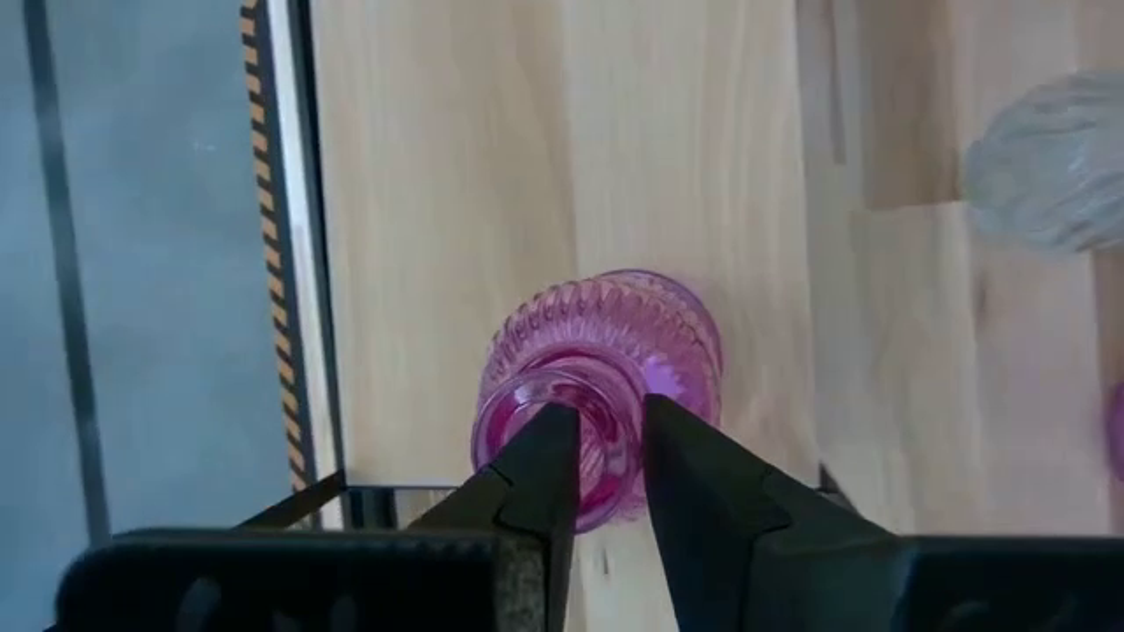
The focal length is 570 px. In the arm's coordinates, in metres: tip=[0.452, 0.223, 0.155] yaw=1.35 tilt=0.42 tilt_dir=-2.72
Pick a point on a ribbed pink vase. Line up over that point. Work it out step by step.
Ribbed pink vase: pixel (606, 341)
Going straight down, the gripper lands at: (618, 419)
Error right in the image ≈ -0.004 m
Error up in the image ≈ 0.014 m
Image right, in the arm's axes = (cos(yaw), sin(yaw)) = (cos(1.35), sin(1.35)) = (0.219, 0.976)
Image up, in the arm's axes = (-sin(yaw), cos(yaw)) = (-0.976, 0.219)
Move = error right · image right + error up · image up = -0.004 · (0.219, 0.976) + 0.014 · (-0.976, 0.219) = (-0.015, -0.001) m
New position = tip + move = (0.452, 0.223) + (-0.015, -0.001) = (0.437, 0.222) m
Length of the move = √((-0.015)² + (-0.001)²) = 0.015 m
Lined up already (within 0.02 m)? 0.015 < 0.02, so yes
